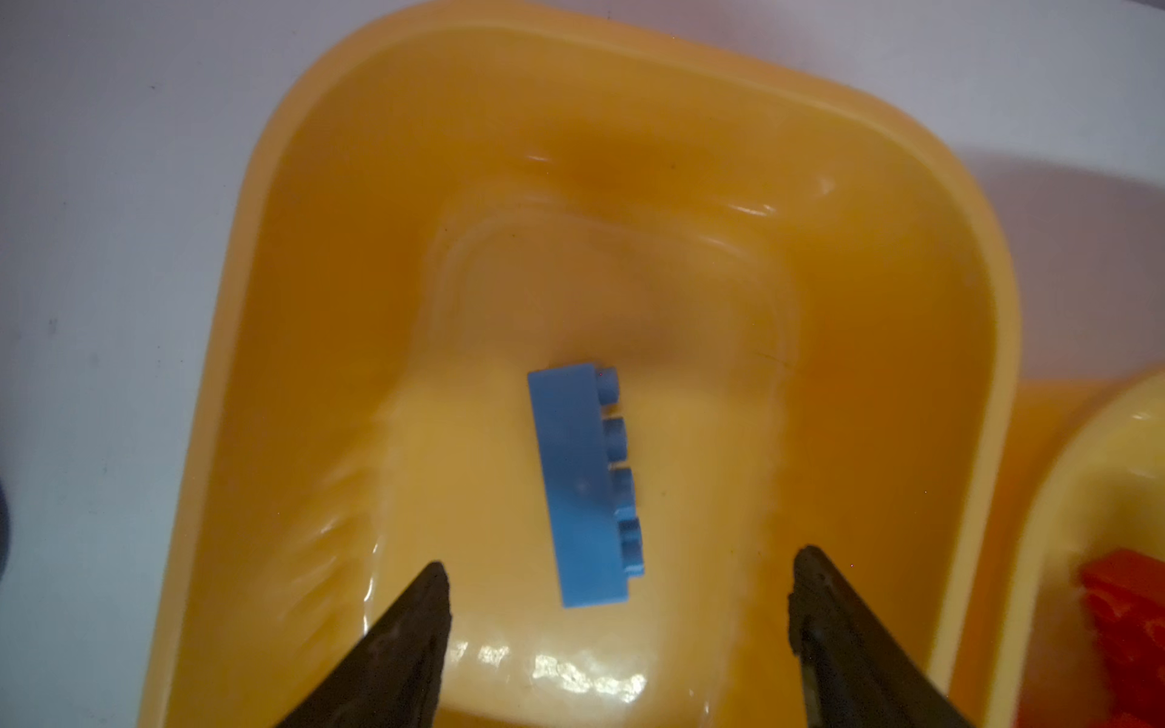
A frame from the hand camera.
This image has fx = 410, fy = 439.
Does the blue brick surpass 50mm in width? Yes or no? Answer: no
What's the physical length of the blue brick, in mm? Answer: 74mm
